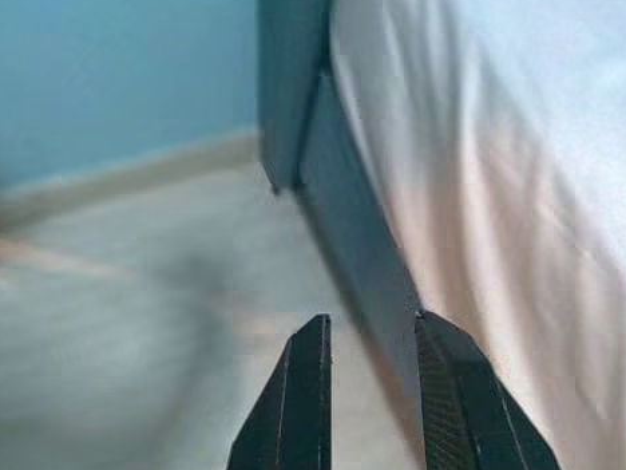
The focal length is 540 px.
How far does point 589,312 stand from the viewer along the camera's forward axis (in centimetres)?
32.6

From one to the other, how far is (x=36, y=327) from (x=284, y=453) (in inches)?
33.94

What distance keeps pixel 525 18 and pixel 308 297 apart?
52.5cm

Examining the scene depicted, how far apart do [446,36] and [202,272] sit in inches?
21.97

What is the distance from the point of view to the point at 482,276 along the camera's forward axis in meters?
0.384

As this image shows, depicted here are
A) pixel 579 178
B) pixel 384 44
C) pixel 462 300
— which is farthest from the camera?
pixel 384 44

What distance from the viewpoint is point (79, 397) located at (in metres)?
0.797

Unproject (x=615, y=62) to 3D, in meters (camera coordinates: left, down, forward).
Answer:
(-0.234, -0.132, 0.423)

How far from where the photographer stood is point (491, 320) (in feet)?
1.243

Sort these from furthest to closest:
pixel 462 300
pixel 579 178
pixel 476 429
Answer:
pixel 462 300, pixel 579 178, pixel 476 429

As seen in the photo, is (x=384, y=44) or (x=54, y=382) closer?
(x=384, y=44)

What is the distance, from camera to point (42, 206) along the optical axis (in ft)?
2.641

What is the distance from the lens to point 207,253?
87.0cm

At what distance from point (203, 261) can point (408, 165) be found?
493mm

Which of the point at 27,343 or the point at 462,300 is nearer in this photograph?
the point at 462,300

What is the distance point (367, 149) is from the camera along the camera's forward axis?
0.519 m

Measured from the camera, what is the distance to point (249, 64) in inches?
27.80

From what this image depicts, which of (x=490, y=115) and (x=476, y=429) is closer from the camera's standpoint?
(x=476, y=429)

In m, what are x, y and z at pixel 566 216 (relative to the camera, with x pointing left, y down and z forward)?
(-0.160, -0.011, 0.343)

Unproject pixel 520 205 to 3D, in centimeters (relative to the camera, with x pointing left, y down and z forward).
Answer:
(-13.9, -1.9, 36.2)

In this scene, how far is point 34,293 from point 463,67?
0.719m

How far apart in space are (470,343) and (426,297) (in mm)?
363

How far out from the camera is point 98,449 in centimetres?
77.4
